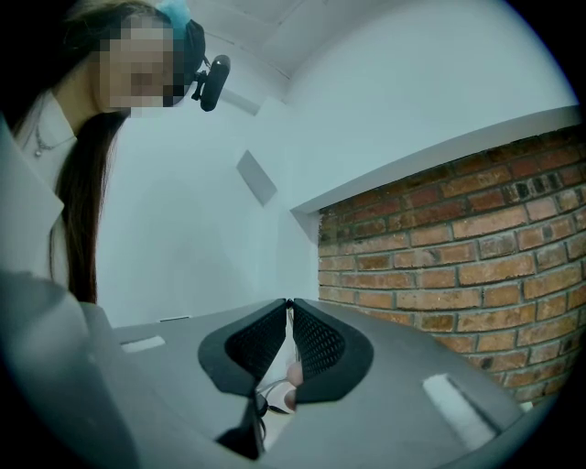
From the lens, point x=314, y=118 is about 0.521 metres away.
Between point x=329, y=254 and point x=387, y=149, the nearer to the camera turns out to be point x=387, y=149.
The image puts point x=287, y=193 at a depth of 0.577 metres.
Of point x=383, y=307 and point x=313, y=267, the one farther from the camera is point x=313, y=267.
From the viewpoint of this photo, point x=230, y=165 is 0.607 metres away.
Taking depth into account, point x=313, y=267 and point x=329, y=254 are 0.088 metres apart.
